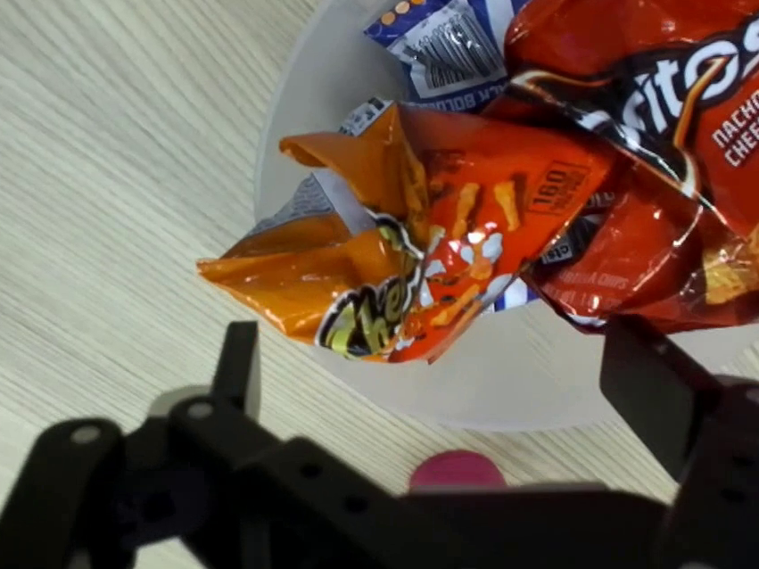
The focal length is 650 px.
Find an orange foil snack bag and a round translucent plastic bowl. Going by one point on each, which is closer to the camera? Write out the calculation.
Orange foil snack bag: pixel (436, 199), depth ≈ 18.0 cm
Round translucent plastic bowl: pixel (512, 382), depth ≈ 32.6 cm
Comparison: 18.0 < 32.6
Closer: orange foil snack bag
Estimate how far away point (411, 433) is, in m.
0.378
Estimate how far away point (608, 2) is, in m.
0.186
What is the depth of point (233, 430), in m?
0.111
